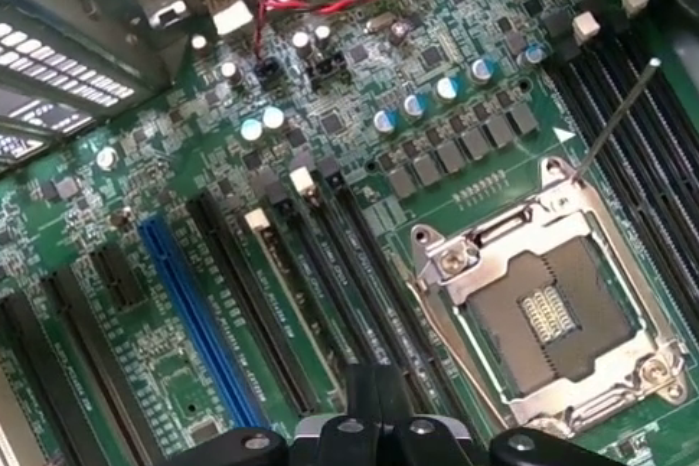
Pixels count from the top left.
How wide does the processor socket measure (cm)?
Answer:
7.7
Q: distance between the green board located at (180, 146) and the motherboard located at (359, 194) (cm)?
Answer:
7.2
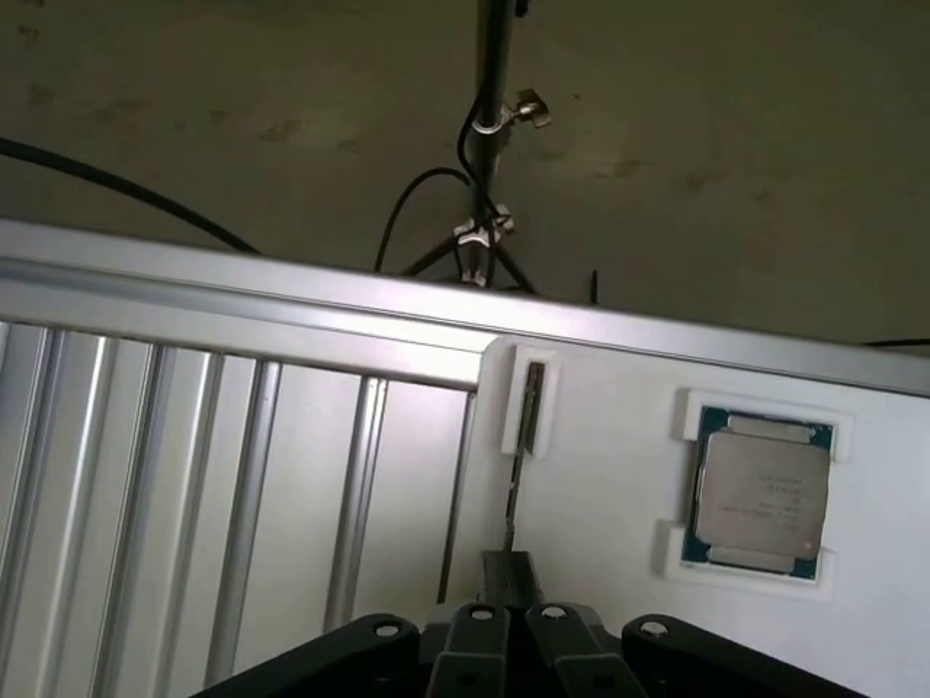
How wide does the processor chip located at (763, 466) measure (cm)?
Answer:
4.4
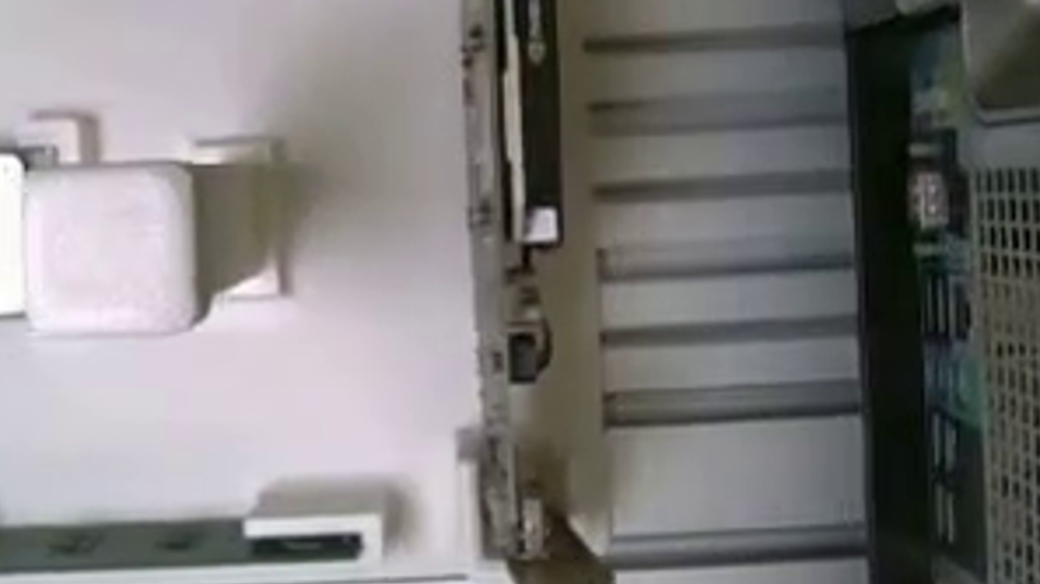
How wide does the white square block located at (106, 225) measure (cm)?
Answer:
2.9
